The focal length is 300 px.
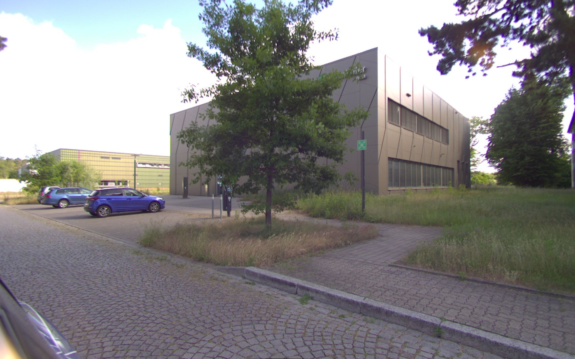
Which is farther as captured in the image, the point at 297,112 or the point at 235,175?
the point at 297,112

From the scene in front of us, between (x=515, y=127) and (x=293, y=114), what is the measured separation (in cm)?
4423

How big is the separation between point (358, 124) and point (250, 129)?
3.34 m

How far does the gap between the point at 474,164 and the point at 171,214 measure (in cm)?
8222

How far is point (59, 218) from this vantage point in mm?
15414

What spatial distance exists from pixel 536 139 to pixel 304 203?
129 ft

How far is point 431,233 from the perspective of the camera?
339 inches

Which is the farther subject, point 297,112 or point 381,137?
point 381,137

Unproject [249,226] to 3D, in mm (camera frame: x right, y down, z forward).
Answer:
(-1002, 1394, 8853)

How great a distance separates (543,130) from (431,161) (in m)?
24.7

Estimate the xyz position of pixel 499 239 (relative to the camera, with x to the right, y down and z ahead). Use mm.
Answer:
(4232, 1157, 5837)

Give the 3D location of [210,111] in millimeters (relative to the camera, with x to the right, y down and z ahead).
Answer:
(-1940, -1730, 7964)

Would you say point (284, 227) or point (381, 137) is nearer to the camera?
point (284, 227)

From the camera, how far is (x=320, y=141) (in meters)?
6.79

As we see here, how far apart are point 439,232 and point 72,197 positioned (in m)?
24.3

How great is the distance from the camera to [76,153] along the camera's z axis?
7566 cm

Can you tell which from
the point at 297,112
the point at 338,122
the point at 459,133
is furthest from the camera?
the point at 459,133

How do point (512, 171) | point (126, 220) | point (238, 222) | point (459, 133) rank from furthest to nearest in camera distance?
point (512, 171), point (459, 133), point (126, 220), point (238, 222)

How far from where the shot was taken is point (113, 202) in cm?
1563

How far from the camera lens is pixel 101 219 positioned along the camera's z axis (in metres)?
15.1

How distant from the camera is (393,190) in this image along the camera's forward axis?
21.0m

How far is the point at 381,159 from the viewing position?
770 inches

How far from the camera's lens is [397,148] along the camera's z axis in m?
21.6
